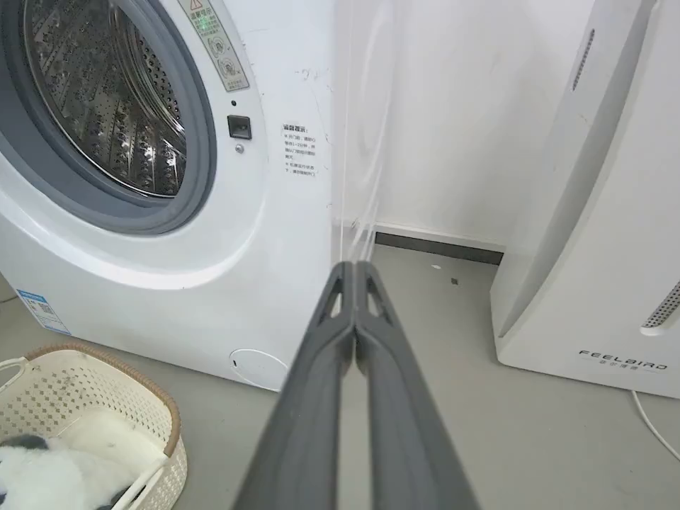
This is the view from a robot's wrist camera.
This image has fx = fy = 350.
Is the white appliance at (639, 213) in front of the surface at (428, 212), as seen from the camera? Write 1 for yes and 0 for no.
1

